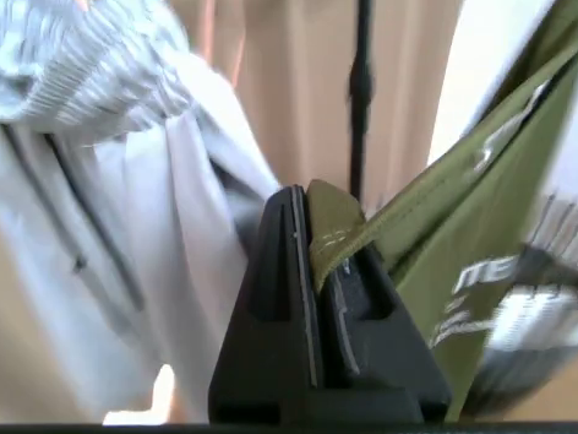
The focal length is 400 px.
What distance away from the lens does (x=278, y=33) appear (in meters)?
0.65

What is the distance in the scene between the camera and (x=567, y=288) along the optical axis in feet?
2.10

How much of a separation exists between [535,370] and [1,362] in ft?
3.00

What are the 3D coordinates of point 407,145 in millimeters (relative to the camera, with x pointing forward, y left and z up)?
(1145, -335, 205)

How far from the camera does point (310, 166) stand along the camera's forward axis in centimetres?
84.3

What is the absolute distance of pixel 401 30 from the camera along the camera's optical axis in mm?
878

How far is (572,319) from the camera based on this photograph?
2.132ft

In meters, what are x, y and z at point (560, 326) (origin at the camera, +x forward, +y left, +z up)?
(0.659, -0.441, -0.179)

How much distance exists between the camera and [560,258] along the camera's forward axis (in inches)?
34.77

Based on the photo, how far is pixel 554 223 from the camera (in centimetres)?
88.1

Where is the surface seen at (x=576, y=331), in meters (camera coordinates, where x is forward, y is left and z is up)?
(0.669, -0.474, -0.190)

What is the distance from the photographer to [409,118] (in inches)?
42.31

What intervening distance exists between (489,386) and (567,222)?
391 mm

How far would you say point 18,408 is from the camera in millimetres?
639

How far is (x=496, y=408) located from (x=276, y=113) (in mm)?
756
